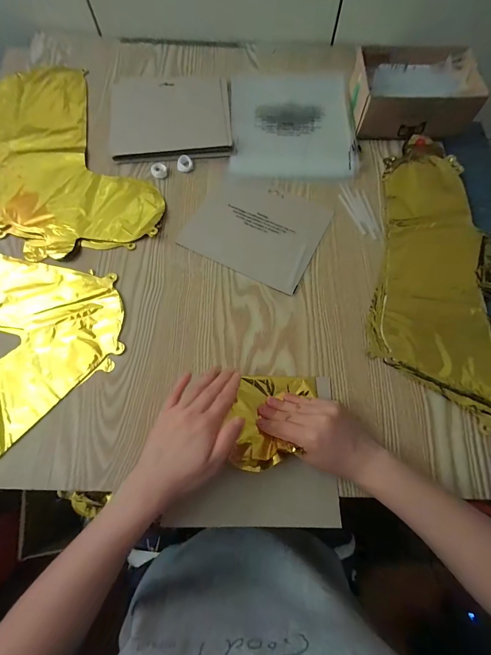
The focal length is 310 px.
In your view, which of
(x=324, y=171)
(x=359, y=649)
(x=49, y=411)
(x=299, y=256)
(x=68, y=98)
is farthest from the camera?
(x=68, y=98)

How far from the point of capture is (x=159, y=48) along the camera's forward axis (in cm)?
61.6

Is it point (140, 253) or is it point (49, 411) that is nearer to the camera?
point (49, 411)

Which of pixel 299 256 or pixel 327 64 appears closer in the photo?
pixel 299 256

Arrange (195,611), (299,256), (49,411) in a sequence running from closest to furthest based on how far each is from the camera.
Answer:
(195,611) < (49,411) < (299,256)

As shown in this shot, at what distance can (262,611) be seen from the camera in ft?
0.848

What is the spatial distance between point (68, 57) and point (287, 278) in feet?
2.100

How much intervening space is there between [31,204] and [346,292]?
19.56 inches

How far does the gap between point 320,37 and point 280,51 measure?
0.311ft

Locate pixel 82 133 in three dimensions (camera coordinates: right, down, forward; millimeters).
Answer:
(-284, -338, 535)

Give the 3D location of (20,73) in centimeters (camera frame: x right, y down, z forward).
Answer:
(-41.8, -47.2, 57.1)

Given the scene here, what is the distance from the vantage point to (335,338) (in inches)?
16.18

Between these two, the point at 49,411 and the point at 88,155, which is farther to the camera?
the point at 88,155

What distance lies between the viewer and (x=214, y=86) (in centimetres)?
56.1

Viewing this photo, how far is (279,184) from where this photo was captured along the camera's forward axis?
49.8 centimetres

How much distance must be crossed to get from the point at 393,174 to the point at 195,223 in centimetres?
33.4

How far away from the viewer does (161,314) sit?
16.70 inches

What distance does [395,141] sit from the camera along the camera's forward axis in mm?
525

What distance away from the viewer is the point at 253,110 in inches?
21.43

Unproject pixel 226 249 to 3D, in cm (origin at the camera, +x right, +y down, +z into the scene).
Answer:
(-2.8, -11.6, 45.7)

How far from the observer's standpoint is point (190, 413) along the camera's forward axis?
0.315m

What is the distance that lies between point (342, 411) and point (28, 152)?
630 millimetres

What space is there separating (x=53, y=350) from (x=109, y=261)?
147 mm
